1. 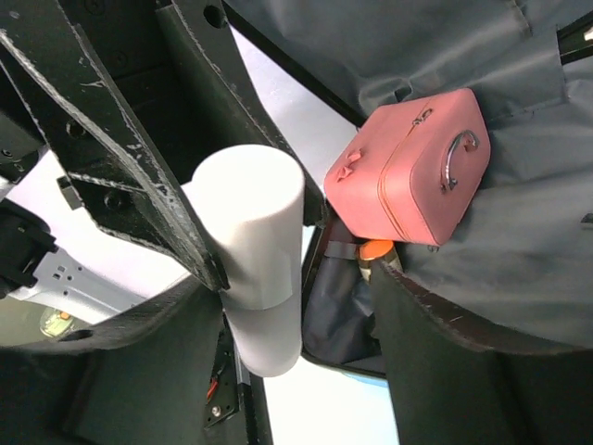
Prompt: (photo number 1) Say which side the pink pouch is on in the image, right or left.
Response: right

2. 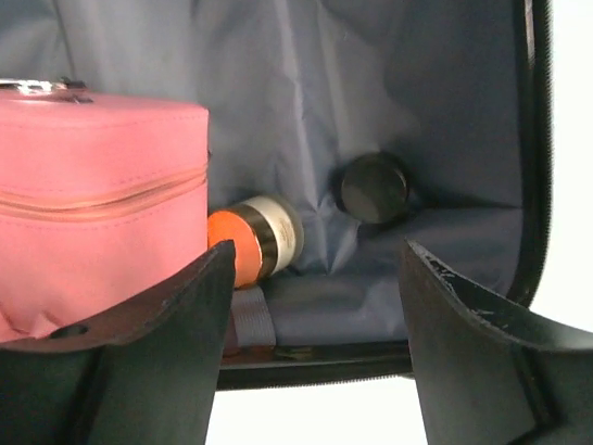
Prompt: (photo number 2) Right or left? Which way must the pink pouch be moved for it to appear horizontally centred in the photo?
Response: right

